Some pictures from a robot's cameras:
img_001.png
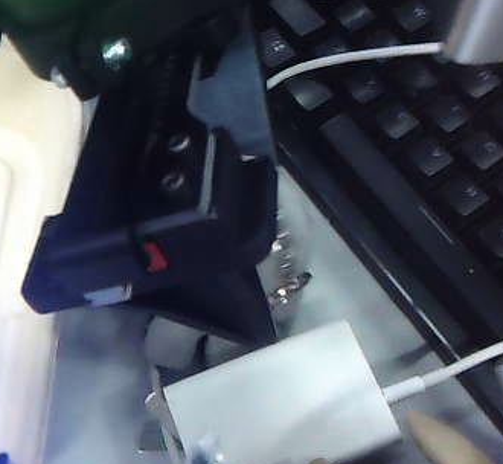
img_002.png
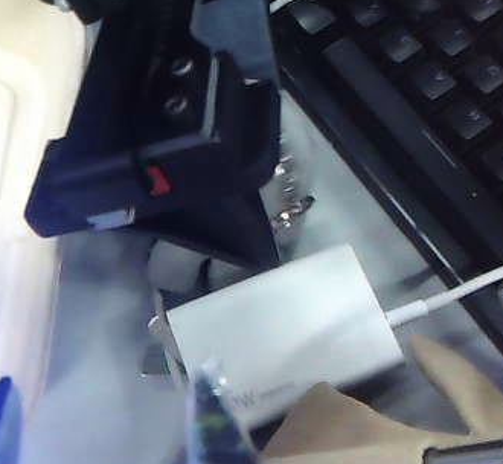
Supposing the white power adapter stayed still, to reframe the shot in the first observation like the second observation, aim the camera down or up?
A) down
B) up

A

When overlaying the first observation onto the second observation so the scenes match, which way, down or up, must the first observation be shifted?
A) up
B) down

A

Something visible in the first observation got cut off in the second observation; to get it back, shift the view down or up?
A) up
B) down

A

